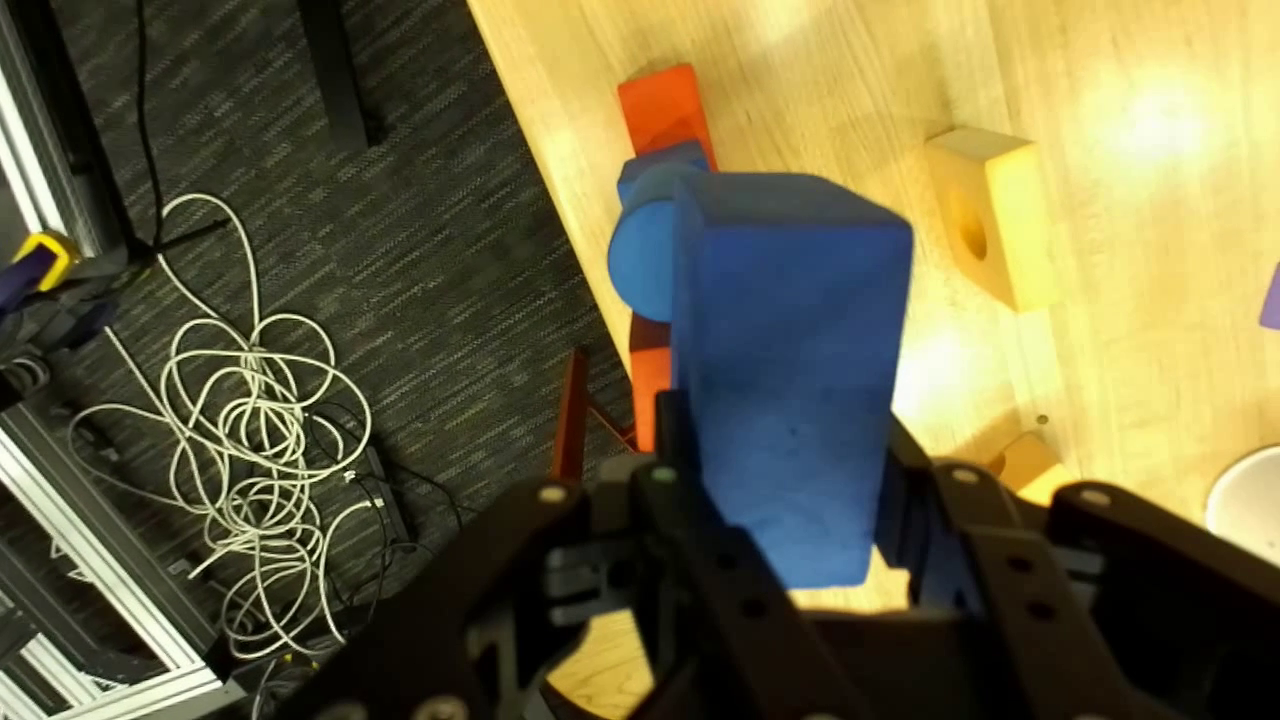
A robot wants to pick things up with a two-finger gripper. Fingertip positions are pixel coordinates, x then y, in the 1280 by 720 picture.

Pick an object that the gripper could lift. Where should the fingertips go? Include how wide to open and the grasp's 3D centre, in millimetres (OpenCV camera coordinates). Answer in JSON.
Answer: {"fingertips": [[984, 305], [1009, 121]], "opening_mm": 90, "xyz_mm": [172, -69, 356]}

